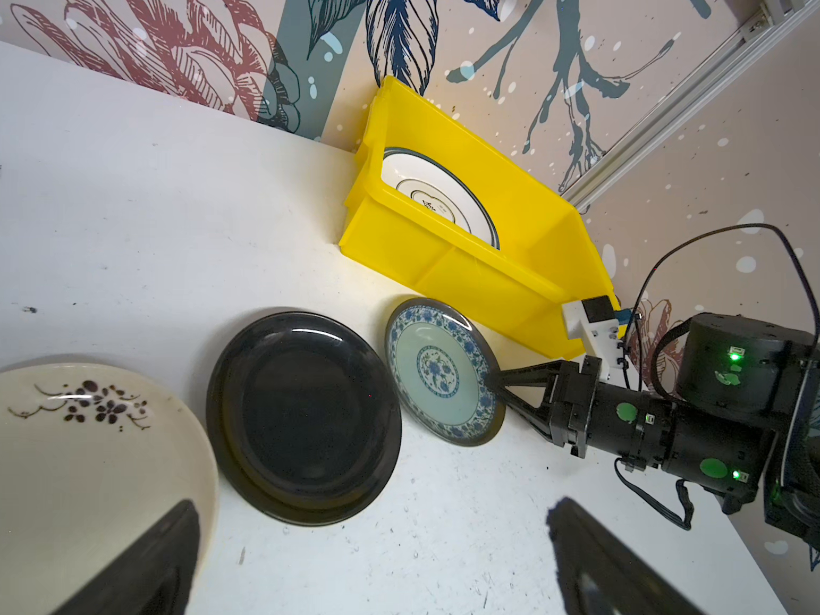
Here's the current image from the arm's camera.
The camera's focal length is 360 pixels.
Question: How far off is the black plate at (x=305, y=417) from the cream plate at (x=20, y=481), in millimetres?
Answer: Looks like 157 millimetres.

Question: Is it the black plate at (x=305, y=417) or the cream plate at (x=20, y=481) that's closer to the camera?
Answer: That would be the cream plate.

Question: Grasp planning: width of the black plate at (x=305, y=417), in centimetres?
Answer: Best guess: 14.9 centimetres.

